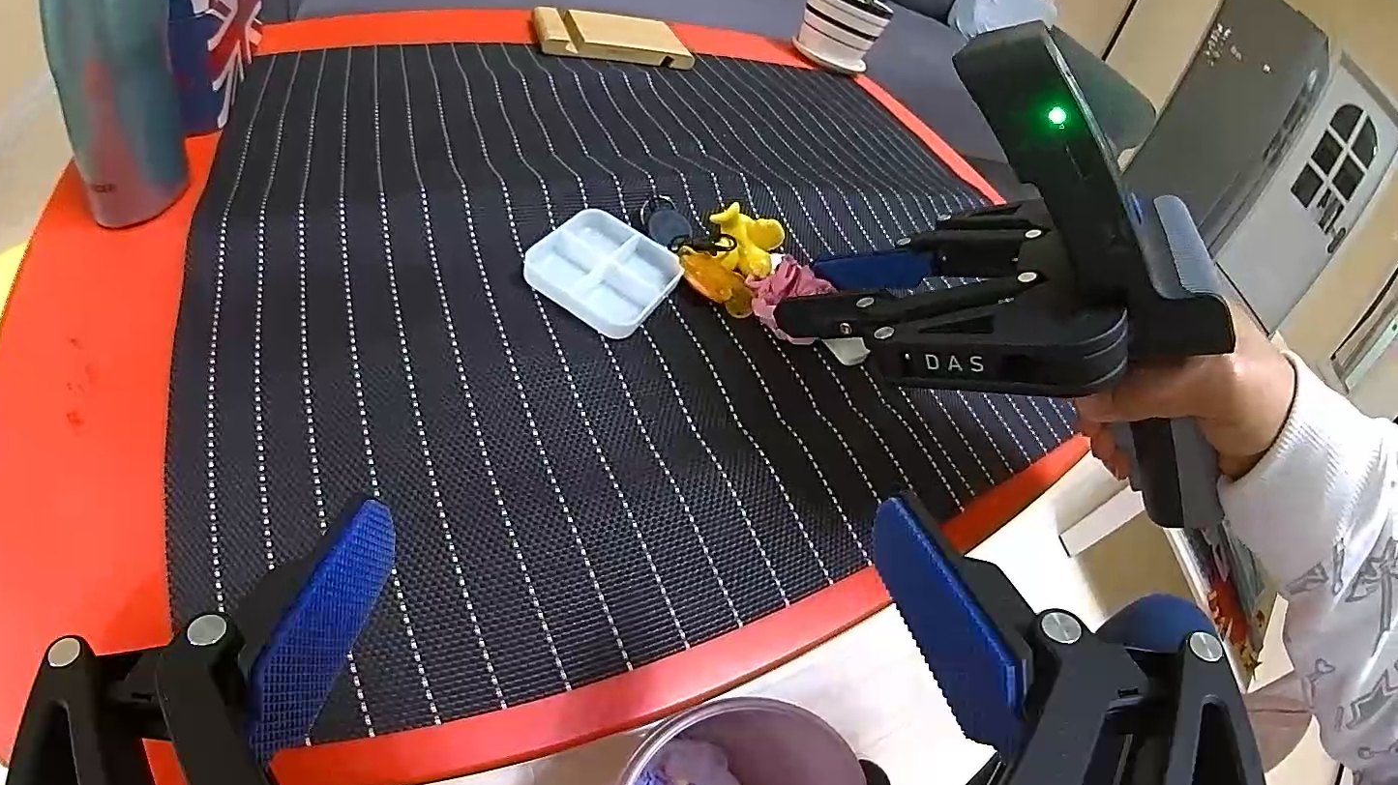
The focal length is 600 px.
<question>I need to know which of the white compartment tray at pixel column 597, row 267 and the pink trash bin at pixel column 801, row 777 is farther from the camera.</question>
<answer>the pink trash bin</answer>
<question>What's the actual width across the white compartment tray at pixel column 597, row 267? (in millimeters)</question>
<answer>~58 millimeters</answer>
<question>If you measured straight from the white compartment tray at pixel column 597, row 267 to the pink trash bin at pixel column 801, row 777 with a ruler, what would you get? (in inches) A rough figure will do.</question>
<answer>~19 inches</answer>
